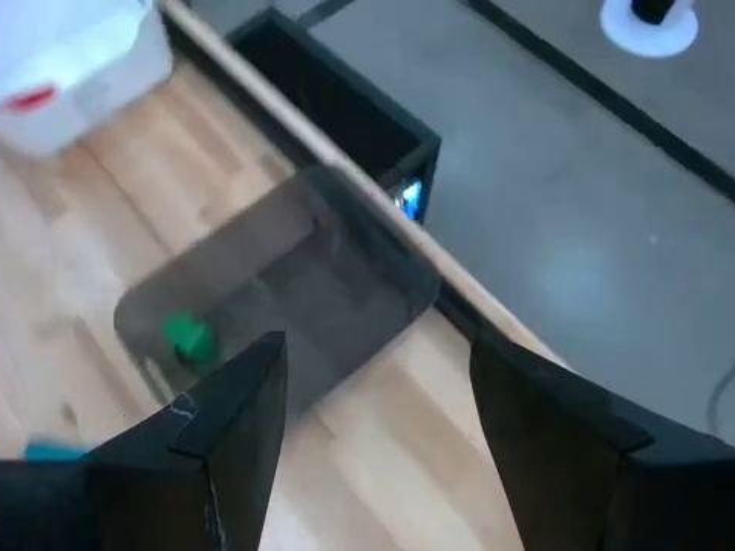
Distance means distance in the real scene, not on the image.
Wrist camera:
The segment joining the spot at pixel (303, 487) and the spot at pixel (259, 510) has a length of 0.306 m.
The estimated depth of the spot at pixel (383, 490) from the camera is 0.361 m.
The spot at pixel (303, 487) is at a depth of 0.362 m.
